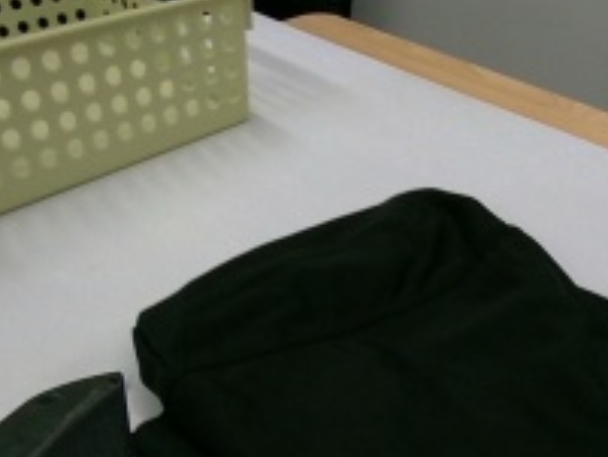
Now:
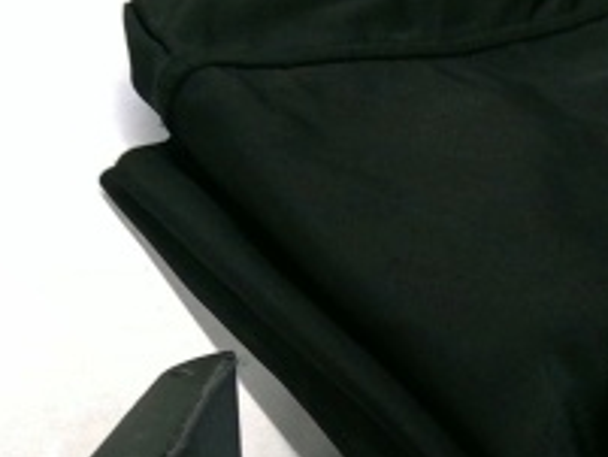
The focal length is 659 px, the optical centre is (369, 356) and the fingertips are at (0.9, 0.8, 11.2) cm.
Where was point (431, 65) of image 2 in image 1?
[329, 343]
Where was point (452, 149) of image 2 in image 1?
[341, 407]
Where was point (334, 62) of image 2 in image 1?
[266, 353]
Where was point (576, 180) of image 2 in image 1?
[416, 415]
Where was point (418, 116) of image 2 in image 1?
[320, 383]
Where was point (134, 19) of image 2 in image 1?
[142, 343]
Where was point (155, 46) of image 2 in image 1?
[156, 361]
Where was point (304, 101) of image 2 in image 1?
[248, 385]
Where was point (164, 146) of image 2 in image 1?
[164, 418]
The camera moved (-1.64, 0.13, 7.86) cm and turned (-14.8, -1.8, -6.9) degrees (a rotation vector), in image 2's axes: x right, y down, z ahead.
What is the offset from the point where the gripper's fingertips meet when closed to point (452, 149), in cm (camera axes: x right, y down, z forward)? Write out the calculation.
Match in image 1: (341, 407)
Lens distortion: small
Corrected for the turn = (341, 407) rotated by (14.8, 1.8, 6.9) degrees = (366, 233)
Shift in x = 366 - 452 = -86 px
Pixels from centre = 366 - 369 = -3 px
Depth = (focal length * move right - pixels from centre * move ahead) / shift = (659 * (-1.64) - (-3) * 7.86) / (-86) = (-1080.76 - (-23.58)) / (-86) = -1057.18 / (-86) = 12.3 cm
Right of the camera = (x - centre x) * depth / focal length = (452 - 369) * 12.3 / 659 = 1.5 cm
Down from the camera = (y - centre y) * depth / focal length = (149 - 356) * 12.3 / 659 = -3.9 cm
Offset = (right, down, depth) - fingertips = (1.5, -3.9, 12.3) - (0.9, 0.8, 11.2) = (0.6, -4.7, 1.1) cm
If I closed now, would that point be between the fingertips? no
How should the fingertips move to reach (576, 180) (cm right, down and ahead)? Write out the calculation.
Match in image 1: (416, 415)
Lens distortion: small
Corrected for the turn = (416, 415) rotated by (14.8, 1.8, 6.9) degrees = (440, 250)
Shift in x = 440 - 576 = -136 px
Pixels from centre = 440 - 369 = 71 px
Depth = (focal length * move right - pixels from centre * move ahead) / shift = (659 * (-1.64) - 71 * 7.86) / (-136) = (-1080.76 - 558.06) / (-136) = -1638.82 / (-136) = 12.1 cm
Right of the camera = (x - centre x) * depth / focal length = (576 - 369) * 12.1 / 659 = 3.8 cm
Down from the camera = (y - centre y) * depth / focal length = (180 - 356) * 12.1 / 659 = -3.2 cm
Offset = (right, down, depth) - fingertips = (3.8, -3.2, 12.1) - (0.9, 0.8, 11.2) = (2.9, -4.0, 0.9) cm
If I closed now, would that point be between the fingertips? no
